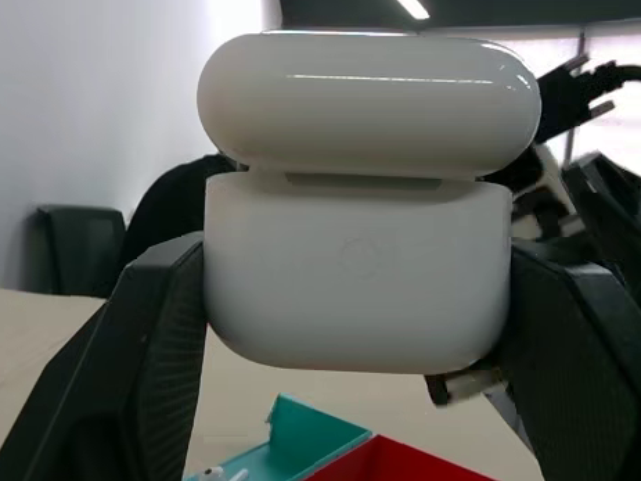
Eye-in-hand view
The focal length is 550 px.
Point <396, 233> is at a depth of 9cm.
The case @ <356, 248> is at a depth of 9cm.
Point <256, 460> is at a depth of 36cm.
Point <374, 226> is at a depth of 9cm.
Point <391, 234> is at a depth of 9cm.
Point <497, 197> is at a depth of 9cm.
